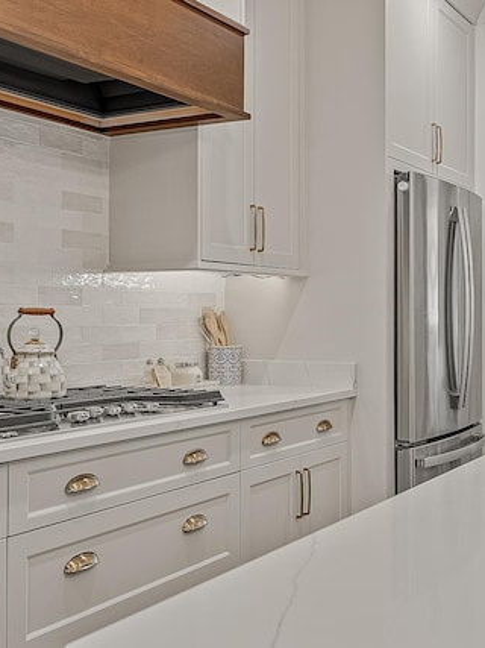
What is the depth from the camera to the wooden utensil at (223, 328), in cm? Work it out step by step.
Opposite edges: (220, 311), (227, 345)
True span parallel to the image plane ≈ 15.0 cm
Span in the image = √((227 − 220)² + (345 − 311)²) = 35 px
Focal length ≈ 840 px
Distance = focal length × true span ÷ span in the image = 840 × 15.0 ÷ 35 = 360.0 cm
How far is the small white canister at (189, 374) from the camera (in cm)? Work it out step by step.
Opposite edges: (172, 374), (202, 374)
True span parallel to the image plane ≈ 11.7 cm
Span in the image = 202 − 172 = 30 px
Distance = focal length × true span ÷ span in the image = 840 × 11.7 ÷ 30 = 327.6 cm
